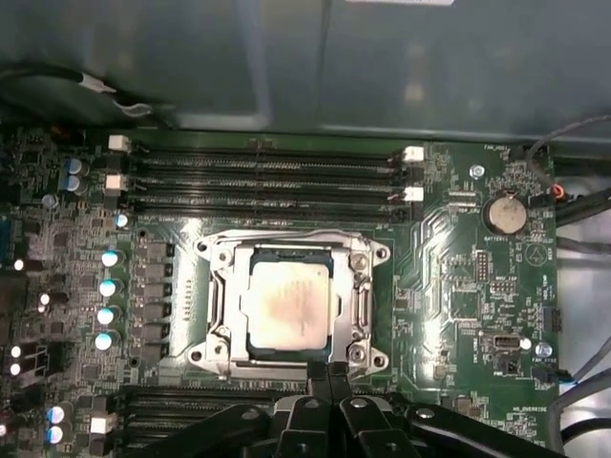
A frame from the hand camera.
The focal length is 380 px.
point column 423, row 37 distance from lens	12.1 cm.
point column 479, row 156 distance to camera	20.7 cm.
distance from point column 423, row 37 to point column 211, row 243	13.4 cm.
